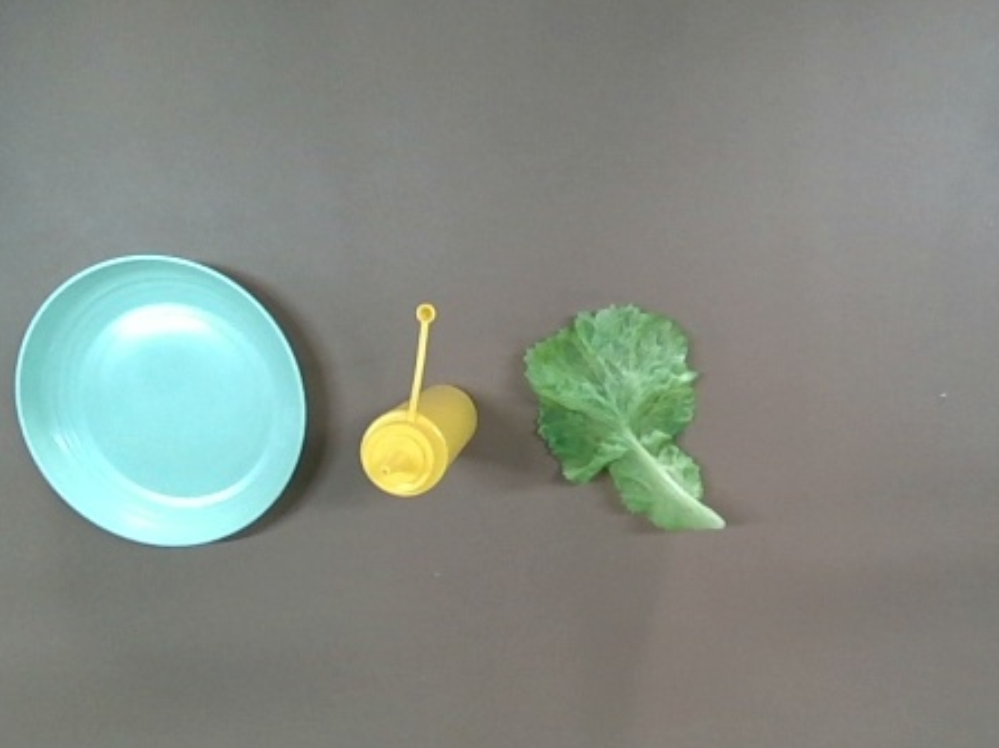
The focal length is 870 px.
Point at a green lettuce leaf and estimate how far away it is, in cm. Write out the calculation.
Position in the image: (614, 401)
Edges: (599, 309), (636, 514)
Apparent size = √((636 − 599)² + (514 − 309)²) = 208 px
Actual size ≈ 14.3 cm
Depth = focal length × actual size / apparent size = 870 × 14.3 / 208 = 59.8 cm
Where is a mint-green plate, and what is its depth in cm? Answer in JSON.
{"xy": [162, 399], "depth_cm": 60.6}
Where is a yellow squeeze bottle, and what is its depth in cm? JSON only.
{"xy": [413, 446], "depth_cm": 46.2}
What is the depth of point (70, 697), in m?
0.657
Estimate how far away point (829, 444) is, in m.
0.614
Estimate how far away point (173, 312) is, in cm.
59.2
